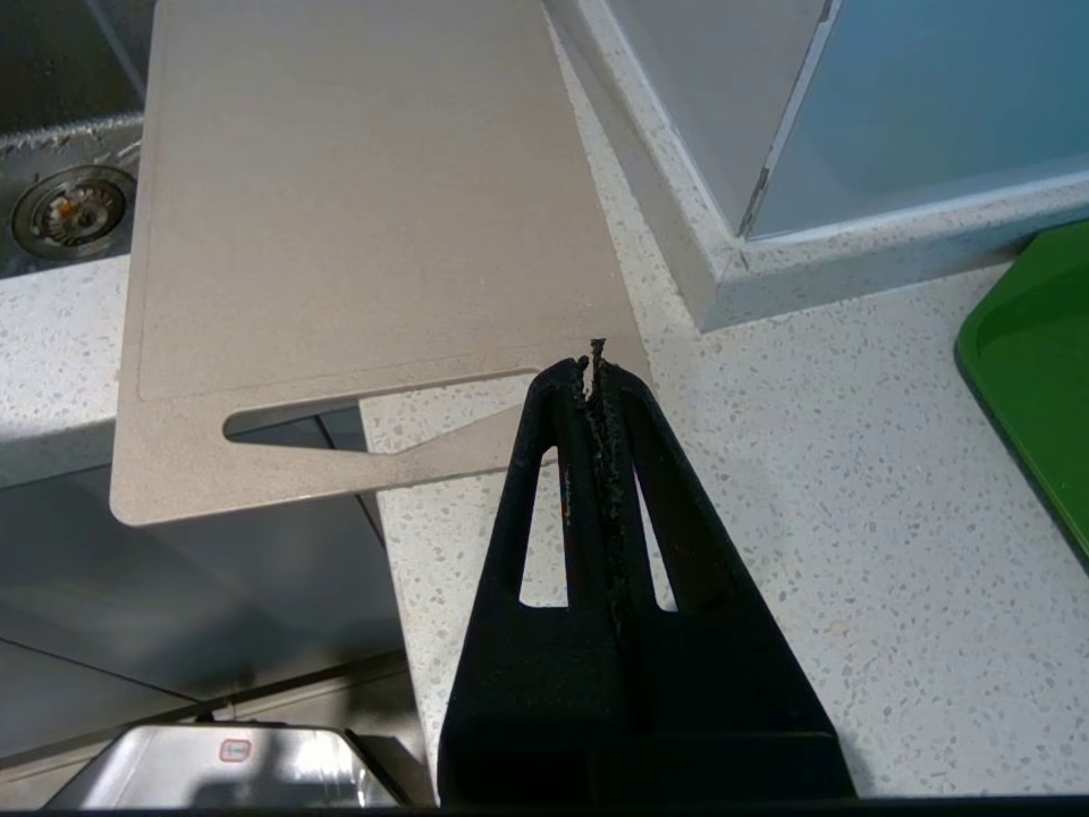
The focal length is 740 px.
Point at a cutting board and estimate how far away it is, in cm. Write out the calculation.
Pixel: (355, 193)
Opposite edges: (131, 263), (617, 263)
Apparent size = 617 - 131 = 486 px
Physical size ≈ 25.3 cm
Depth = focal length · physical size / apparent size = 740 · 25.3 / 486 = 38.5 cm
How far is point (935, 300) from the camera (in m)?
0.371
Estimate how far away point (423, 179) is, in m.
0.399
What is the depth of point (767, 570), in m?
0.304
